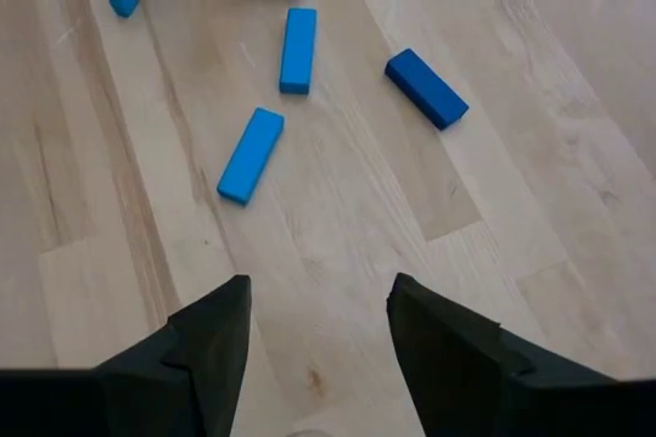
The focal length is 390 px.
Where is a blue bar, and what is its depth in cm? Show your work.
Pixel: (297, 37)
Edge pixels: (282, 49), (312, 52)
Apparent size = sqrt((312 - 282)**2 + (52 - 49)**2) = 30 px
Physical size ~ 2.5 cm
Depth = focal length * physical size / apparent size = 390 * 2.5 / 30 = 32.5 cm
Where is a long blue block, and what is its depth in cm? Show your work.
Pixel: (410, 73)
Edge pixels: (394, 57), (456, 119)
Apparent size = sqrt((456 - 394)**2 + (119 - 57)**2) = 88 px
Physical size ~ 7.2 cm
Depth = focal length * physical size / apparent size = 390 * 7.2 / 88 = 31.9 cm
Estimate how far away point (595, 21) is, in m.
0.348
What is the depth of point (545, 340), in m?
0.278
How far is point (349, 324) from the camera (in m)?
0.283
